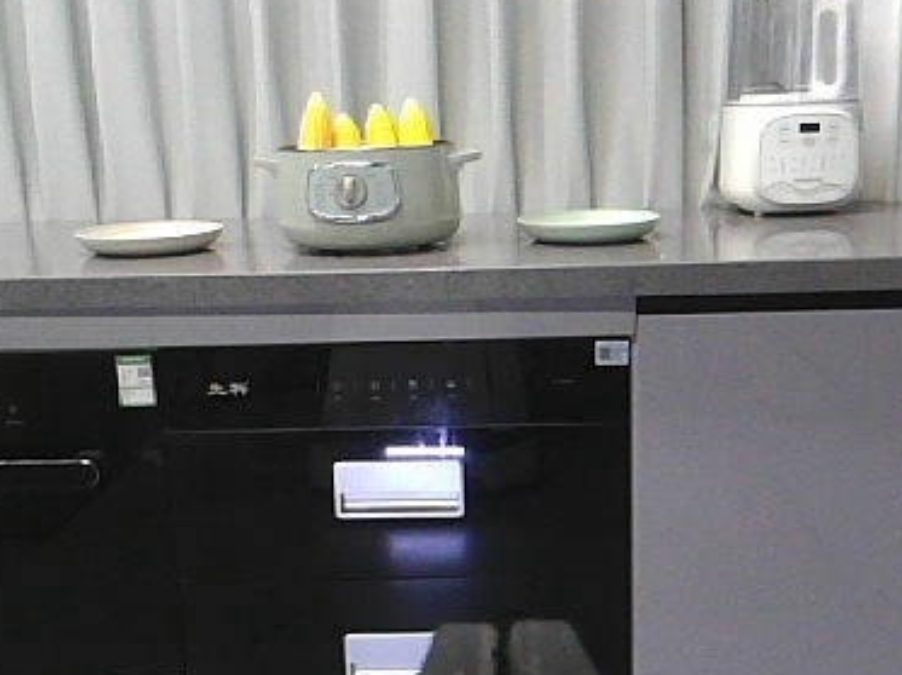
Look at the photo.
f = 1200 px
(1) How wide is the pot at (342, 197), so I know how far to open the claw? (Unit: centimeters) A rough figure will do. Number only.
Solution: 13
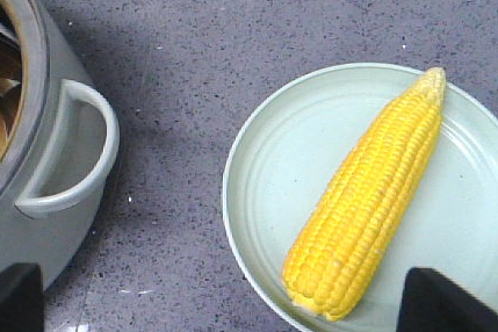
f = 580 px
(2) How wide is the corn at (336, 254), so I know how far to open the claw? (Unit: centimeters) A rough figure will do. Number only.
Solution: 5
